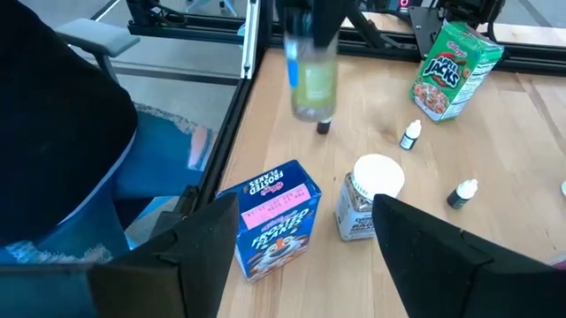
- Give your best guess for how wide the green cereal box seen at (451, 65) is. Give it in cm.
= 8.3
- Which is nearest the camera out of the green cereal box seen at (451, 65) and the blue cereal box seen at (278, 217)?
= blue cereal box
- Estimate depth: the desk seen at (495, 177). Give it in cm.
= 38.5
